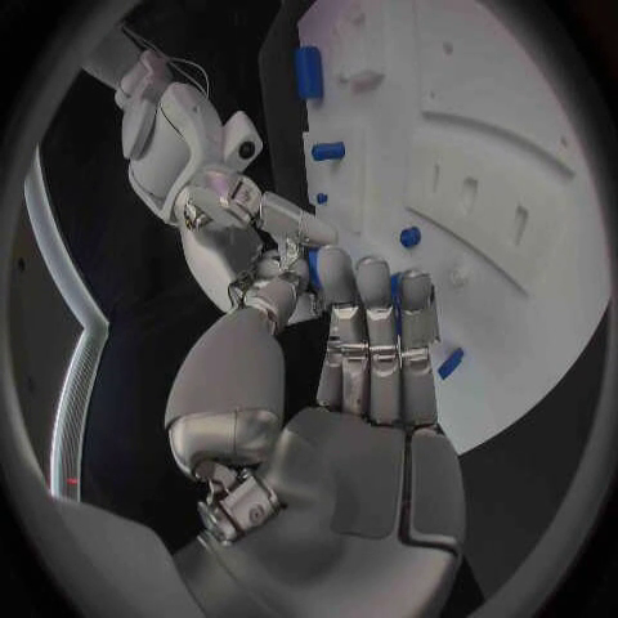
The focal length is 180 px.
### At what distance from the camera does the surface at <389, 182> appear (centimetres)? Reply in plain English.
Approximately 14.5 cm.

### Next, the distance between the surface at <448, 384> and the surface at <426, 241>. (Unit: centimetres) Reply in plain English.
roughly 12.1 cm

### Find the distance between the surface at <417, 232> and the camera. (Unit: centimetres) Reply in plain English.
Close to 13.6 cm.

